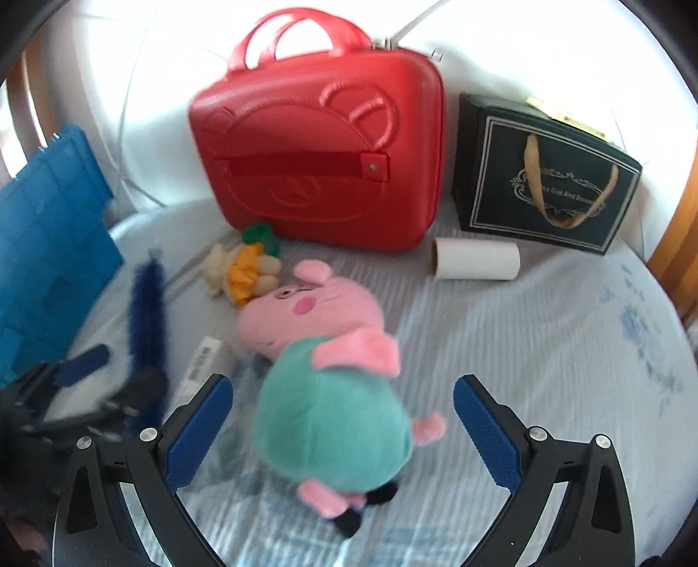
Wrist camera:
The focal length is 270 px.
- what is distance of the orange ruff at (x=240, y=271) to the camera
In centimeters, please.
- Approx. 28.5 centimeters.
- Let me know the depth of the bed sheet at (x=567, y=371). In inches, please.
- Approx. 7.7 inches.
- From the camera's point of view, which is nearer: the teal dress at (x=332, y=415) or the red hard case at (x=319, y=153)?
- The teal dress.
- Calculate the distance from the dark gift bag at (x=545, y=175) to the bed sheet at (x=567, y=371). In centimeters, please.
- Approx. 22.9 centimeters.
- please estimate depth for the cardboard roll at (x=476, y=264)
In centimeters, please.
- Approx. 26.5 centimeters.
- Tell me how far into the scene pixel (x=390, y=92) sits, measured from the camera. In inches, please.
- Approx. 6.7 inches.
